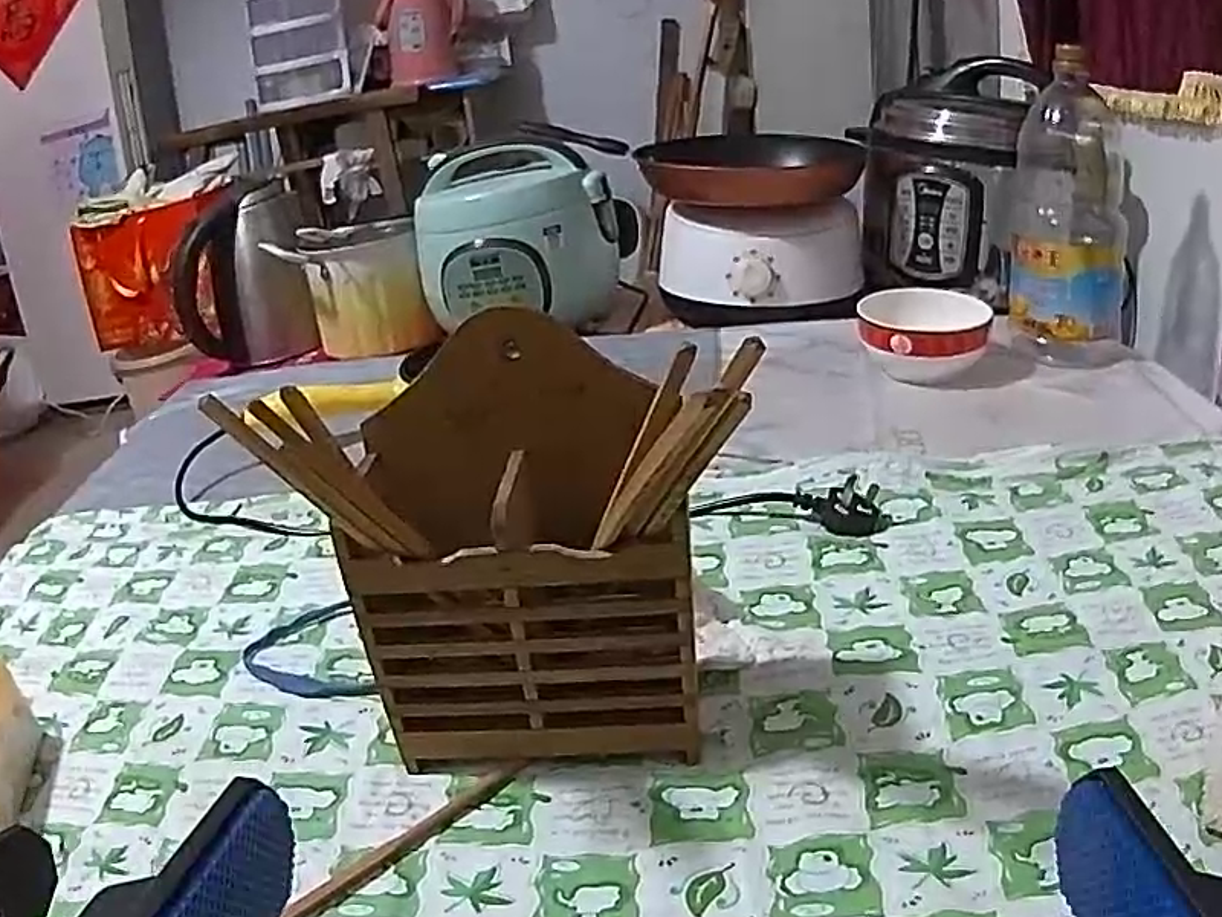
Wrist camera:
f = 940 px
Is the wooden utensil holder at 533,653 sitting left or right of the bowl at 923,336 in the photo? Left.
Does the bowl at 923,336 have to move farther from or closer to the camera to get to the wooden utensil holder at 533,653? Closer.
The wooden utensil holder at 533,653 doesn't move. Which direction in the frame, up or down, does the bowl at 923,336 have to travel to reach it? Down.
Based on the image, is the bowl at 923,336 more than 7 centimeters across? Yep.
